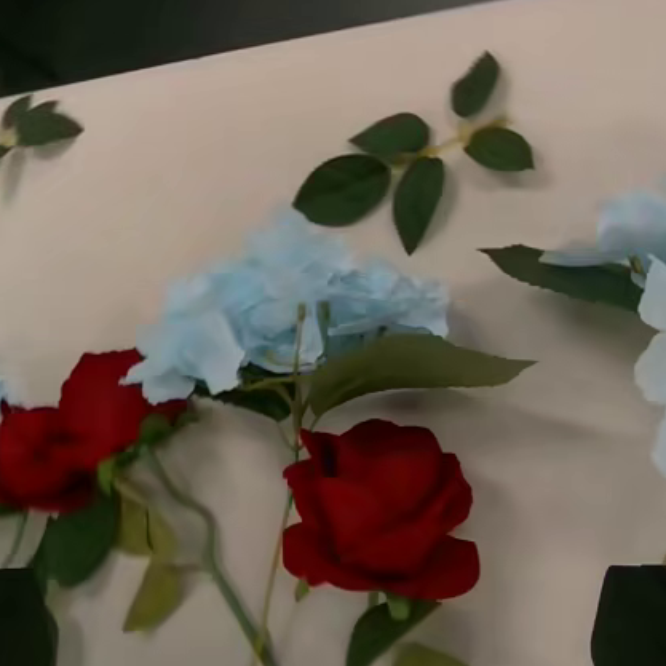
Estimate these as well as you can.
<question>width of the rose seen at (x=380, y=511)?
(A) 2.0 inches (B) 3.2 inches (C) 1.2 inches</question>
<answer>B</answer>
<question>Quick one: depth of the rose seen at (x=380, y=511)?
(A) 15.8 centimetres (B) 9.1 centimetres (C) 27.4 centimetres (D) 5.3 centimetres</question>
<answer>C</answer>
